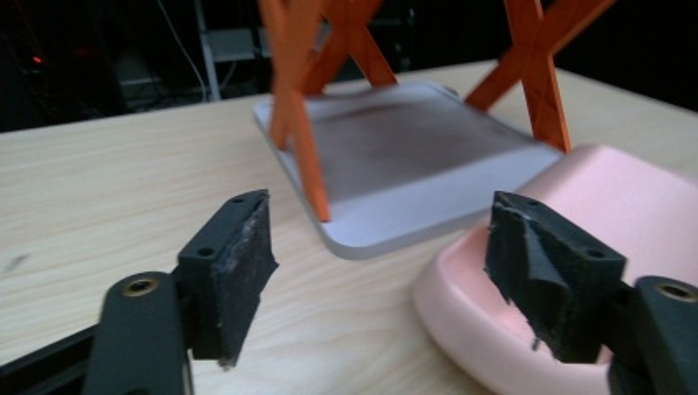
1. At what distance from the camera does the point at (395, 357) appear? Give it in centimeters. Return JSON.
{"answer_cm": 17.7}
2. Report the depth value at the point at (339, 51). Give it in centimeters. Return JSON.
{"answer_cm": 41.6}
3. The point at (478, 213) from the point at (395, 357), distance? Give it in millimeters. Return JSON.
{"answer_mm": 128}
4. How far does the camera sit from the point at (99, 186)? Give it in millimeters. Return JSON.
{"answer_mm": 288}
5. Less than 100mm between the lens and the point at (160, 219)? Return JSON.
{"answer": false}
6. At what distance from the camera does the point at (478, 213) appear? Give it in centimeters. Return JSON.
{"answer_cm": 25.9}
